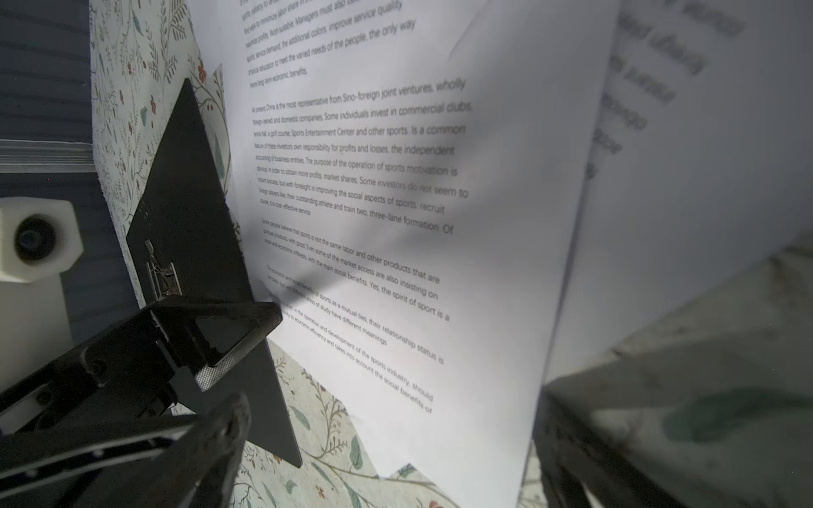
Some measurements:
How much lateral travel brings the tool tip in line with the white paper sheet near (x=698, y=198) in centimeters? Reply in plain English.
Roughly 6.8 cm to the right for the white paper sheet near (x=698, y=198).
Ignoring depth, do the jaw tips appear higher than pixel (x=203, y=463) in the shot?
Yes.
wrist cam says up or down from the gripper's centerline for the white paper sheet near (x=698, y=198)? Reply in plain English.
That's a move up.
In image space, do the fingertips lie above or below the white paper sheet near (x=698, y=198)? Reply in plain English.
In the picture, the fingertips are below the white paper sheet near (x=698, y=198).
